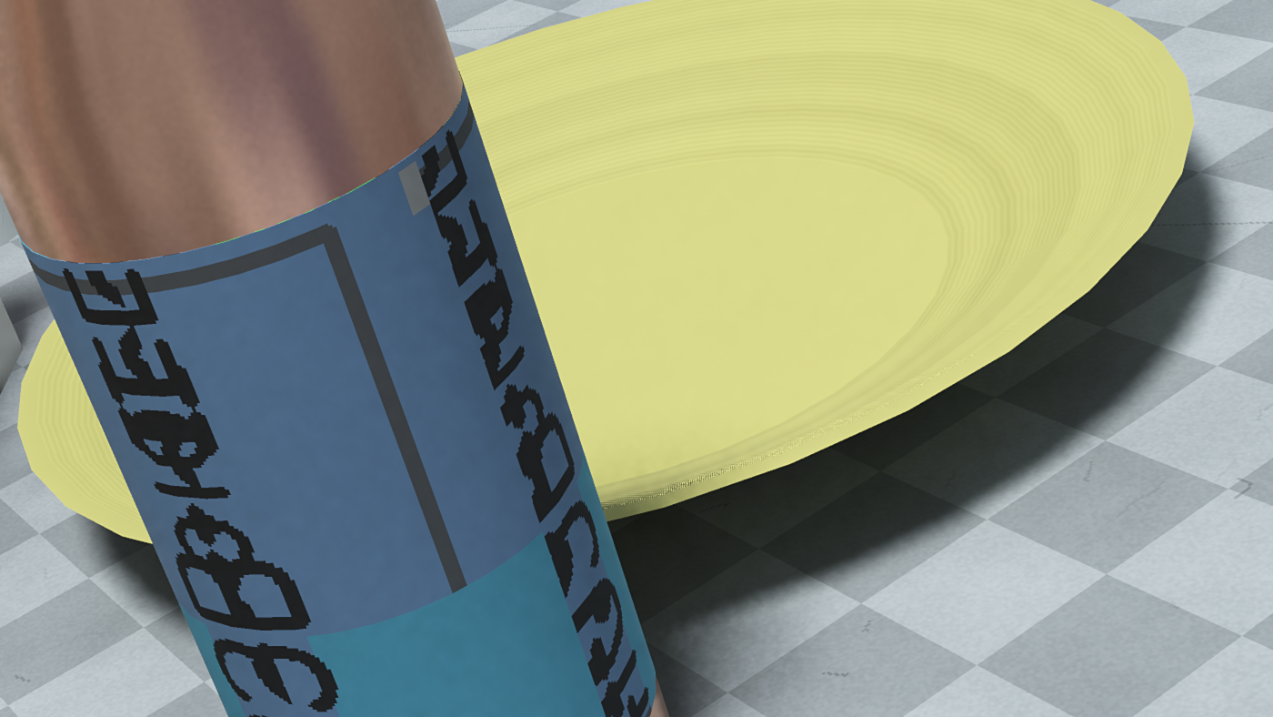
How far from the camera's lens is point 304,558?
24.1cm

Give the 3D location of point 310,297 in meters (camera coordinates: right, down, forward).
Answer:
(-0.032, -0.006, 0.228)

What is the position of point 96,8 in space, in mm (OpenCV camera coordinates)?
(-51, -33, 216)

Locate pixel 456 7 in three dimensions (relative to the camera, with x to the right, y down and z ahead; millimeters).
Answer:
(-45, -88, 580)

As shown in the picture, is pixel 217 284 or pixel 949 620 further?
pixel 949 620

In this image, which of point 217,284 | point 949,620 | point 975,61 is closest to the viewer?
point 217,284

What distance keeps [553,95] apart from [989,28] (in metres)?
0.092

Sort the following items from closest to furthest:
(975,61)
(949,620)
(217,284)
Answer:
1. (217,284)
2. (949,620)
3. (975,61)

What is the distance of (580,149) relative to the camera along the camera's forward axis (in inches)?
17.84

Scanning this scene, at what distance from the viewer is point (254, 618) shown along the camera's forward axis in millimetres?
247

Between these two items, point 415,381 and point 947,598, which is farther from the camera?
point 947,598

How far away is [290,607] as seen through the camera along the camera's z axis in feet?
0.801

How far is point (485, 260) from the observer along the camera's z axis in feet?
0.794

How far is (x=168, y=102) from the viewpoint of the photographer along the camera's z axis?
21.7 centimetres

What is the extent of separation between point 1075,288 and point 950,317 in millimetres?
38

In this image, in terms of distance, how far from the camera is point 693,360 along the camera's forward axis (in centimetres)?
37.2

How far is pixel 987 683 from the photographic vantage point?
11.24 inches

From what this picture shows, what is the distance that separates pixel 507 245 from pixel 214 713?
0.362 feet

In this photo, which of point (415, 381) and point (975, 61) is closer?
point (415, 381)

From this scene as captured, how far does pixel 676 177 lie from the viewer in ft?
1.438

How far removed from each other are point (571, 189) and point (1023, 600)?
173 millimetres

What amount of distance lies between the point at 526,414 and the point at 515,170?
209 millimetres

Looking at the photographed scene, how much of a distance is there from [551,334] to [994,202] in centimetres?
7.8
